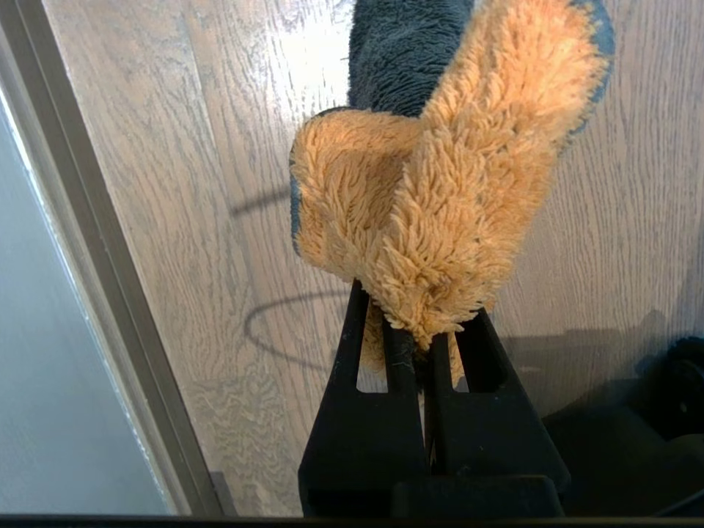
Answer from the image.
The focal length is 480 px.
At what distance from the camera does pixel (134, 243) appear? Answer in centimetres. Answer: 52.9 cm
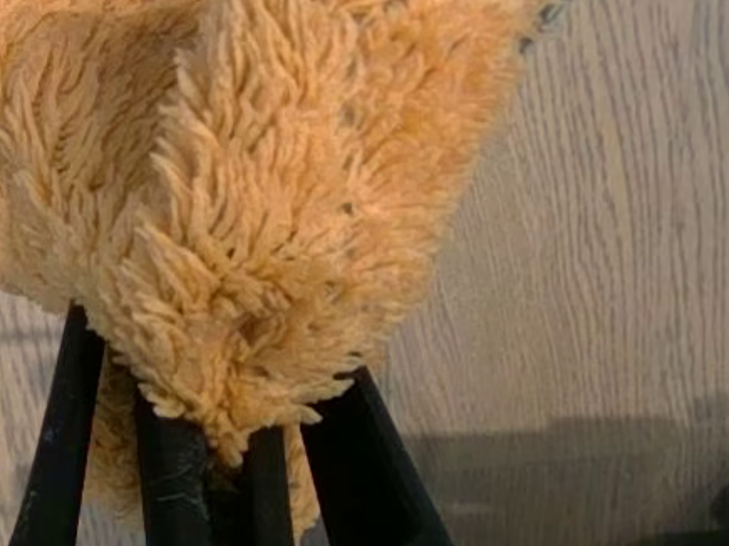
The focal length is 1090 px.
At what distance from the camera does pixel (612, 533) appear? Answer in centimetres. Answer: 63.6 cm
